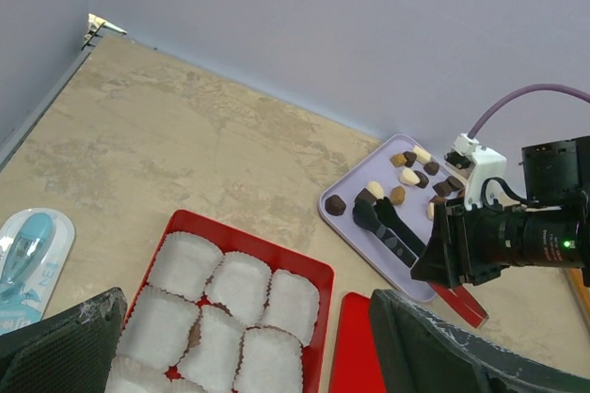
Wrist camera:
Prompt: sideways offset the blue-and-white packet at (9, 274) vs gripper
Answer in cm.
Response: 25.4 centimeters left

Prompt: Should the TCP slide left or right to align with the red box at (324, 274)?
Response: Right

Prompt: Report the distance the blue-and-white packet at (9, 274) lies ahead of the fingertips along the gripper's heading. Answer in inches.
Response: 6.0 inches

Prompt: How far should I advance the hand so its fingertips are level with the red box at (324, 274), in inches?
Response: 8.1 inches

